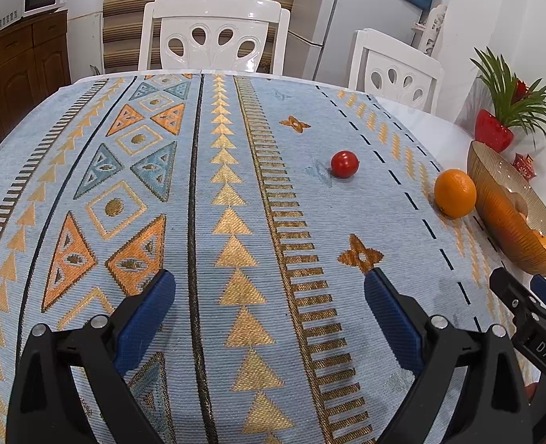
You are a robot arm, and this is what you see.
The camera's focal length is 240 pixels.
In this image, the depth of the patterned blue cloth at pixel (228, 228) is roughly 17.6 centimetres.
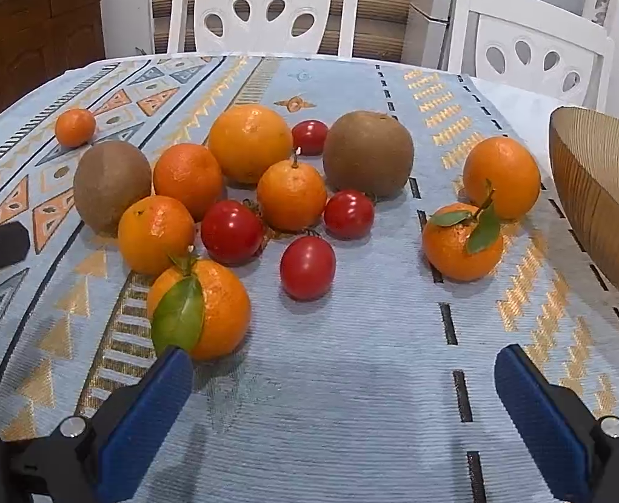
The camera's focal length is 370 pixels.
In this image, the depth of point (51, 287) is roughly 18.2 centimetres.
